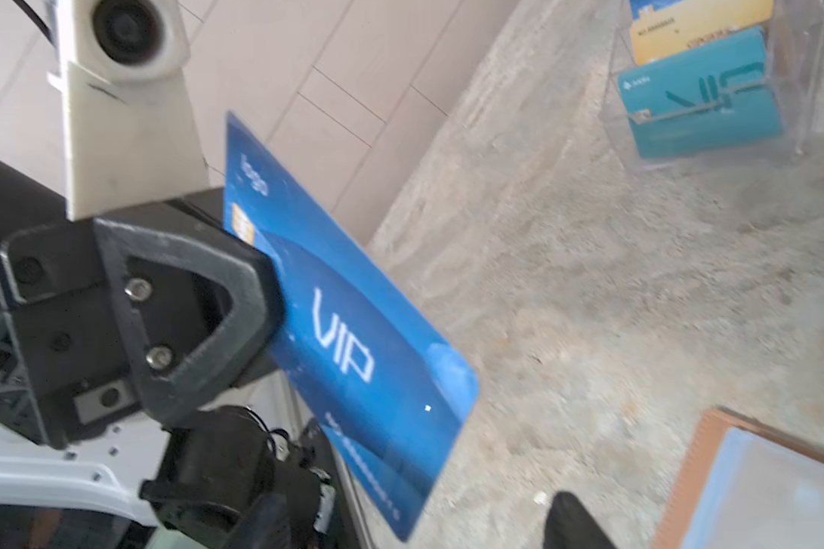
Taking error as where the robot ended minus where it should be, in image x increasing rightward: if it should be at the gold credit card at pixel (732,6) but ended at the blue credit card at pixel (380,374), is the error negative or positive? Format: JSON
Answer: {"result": "negative"}
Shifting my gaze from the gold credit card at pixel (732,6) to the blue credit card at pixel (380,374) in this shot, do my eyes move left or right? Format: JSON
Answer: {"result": "left"}
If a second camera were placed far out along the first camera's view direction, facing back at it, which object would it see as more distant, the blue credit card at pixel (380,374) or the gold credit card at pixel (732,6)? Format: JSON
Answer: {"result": "the blue credit card"}
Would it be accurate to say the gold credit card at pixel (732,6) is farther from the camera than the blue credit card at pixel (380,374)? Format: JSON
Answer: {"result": "yes"}
